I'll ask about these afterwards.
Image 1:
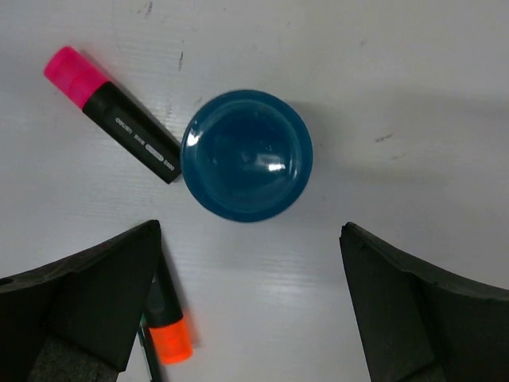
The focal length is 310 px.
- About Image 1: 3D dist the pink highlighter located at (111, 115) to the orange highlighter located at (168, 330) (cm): 16
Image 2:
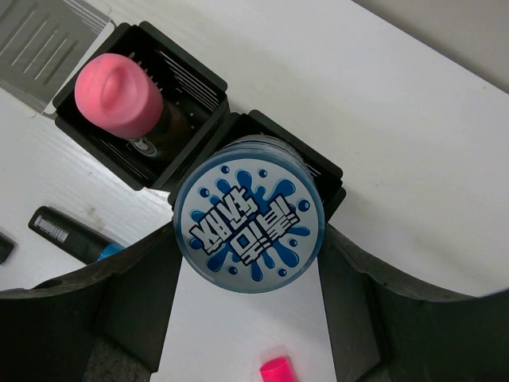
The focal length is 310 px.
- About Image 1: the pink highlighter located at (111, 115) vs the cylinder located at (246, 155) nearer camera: cylinder
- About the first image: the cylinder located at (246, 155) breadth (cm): 6
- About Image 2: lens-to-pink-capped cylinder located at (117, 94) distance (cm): 17
